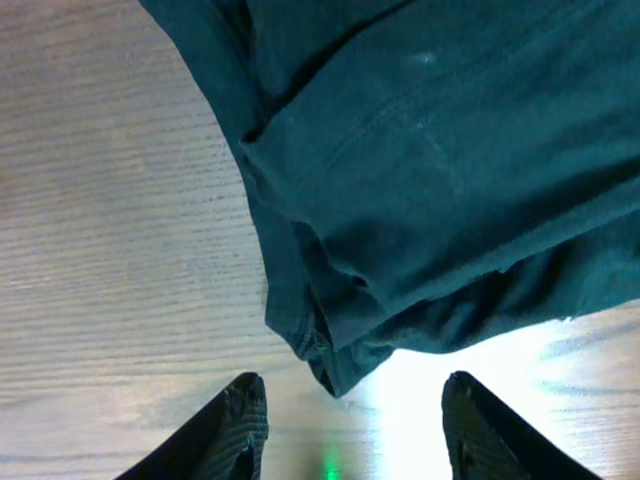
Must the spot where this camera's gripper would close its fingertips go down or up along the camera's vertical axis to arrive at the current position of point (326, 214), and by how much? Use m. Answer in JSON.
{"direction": "up", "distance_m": 0.044}

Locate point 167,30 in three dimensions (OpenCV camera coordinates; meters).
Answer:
(-0.048, -0.067, 0.141)

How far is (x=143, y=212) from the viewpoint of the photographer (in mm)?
184

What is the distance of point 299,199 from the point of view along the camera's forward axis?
6.64 inches

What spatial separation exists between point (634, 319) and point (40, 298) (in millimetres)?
295

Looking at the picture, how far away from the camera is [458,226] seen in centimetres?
17.4

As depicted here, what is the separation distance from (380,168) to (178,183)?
80mm

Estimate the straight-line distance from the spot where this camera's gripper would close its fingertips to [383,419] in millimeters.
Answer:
193

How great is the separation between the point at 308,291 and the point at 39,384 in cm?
17.3

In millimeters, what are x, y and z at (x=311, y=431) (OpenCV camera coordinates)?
(-5, 123, 278)

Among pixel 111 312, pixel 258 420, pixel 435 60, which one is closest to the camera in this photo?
pixel 258 420

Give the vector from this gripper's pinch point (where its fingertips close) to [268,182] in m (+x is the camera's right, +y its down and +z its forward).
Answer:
(-0.026, -0.056, 0.071)

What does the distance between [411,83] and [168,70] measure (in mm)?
82

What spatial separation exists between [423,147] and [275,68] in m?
0.058

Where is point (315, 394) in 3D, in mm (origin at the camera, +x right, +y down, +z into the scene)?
(-2, 90, 254)

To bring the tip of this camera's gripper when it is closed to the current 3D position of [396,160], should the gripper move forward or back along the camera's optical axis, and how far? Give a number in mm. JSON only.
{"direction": "forward", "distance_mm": 64}

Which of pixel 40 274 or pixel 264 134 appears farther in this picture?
pixel 40 274

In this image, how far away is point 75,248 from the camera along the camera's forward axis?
0.645 feet

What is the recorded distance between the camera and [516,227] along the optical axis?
0.562 ft

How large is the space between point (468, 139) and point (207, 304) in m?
0.141

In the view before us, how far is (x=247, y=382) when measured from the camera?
3.43 inches

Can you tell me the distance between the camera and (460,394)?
81 mm

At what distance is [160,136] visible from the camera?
164 millimetres

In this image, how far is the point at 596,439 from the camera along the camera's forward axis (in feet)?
0.910

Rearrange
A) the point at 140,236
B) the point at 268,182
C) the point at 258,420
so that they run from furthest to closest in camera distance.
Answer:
the point at 140,236, the point at 268,182, the point at 258,420

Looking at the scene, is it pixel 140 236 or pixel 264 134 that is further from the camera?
pixel 140 236
